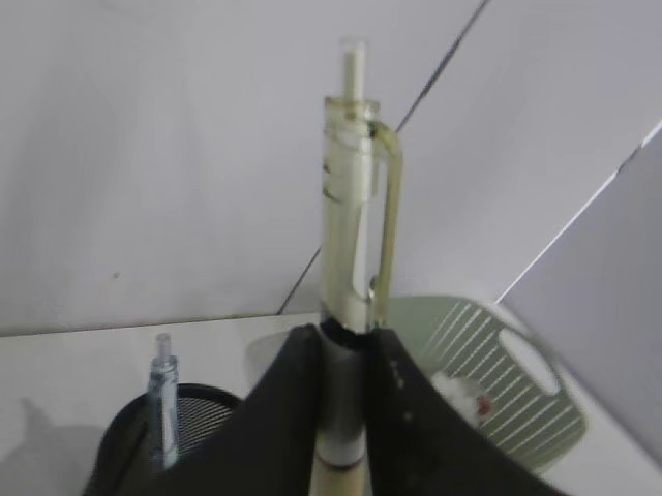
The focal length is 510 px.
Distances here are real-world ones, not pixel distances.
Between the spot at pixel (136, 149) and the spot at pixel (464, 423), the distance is 25.7 centimetres.
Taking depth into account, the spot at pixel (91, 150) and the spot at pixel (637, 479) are 60.5 centimetres apart.
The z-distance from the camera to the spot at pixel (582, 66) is 44.3 centimetres.
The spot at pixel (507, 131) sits 45.6 centimetres from the camera.
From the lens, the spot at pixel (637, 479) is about 53.8 centimetres away.
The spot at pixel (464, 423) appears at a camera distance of 8.0 centimetres.
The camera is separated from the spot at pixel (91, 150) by 27.5 centimetres.
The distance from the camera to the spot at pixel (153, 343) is 37.6 centimetres.
